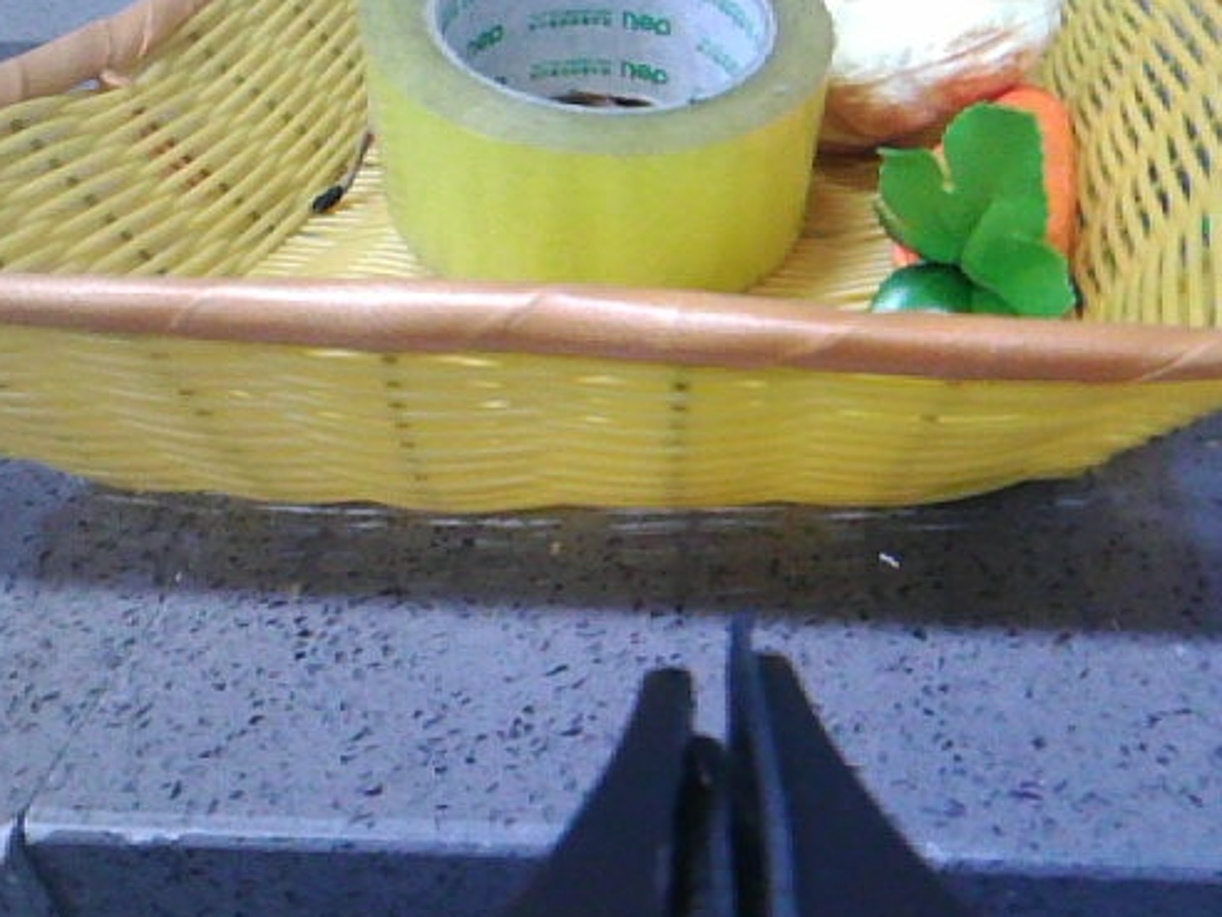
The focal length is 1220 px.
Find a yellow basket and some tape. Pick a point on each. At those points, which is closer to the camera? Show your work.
Yellow basket: pixel (140, 316), depth ≈ 19.4 cm
Tape: pixel (597, 73), depth ≈ 34.2 cm
Compare the depths: 19.4 < 34.2
Closer: yellow basket
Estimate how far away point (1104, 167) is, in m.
0.309
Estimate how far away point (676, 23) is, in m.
0.327
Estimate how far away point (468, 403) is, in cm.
20.6
